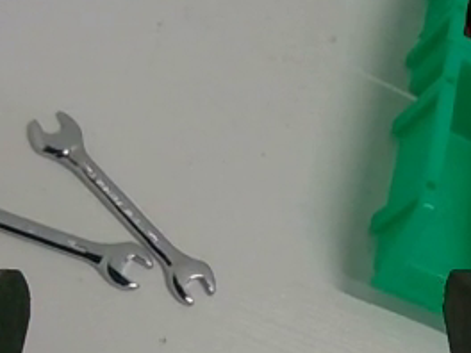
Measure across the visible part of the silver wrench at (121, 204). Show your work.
Real span ≈ 12.8 cm
Edges: (54, 134), (193, 280)
Span in the image = √((193 - 54)² + (280 - 134)²) = 202 px
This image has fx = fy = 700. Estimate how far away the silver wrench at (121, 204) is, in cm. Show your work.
Depth = focal length × real span / span in the image = 700 × 12.8 / 202 = 44.4 cm
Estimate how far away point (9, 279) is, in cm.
14.3
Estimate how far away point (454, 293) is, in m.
0.145
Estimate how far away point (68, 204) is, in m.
0.430
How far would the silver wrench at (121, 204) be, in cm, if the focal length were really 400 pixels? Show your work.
Depth = focal length × real span / span in the image = 400 × 12.8 / 202 = 25.3 cm
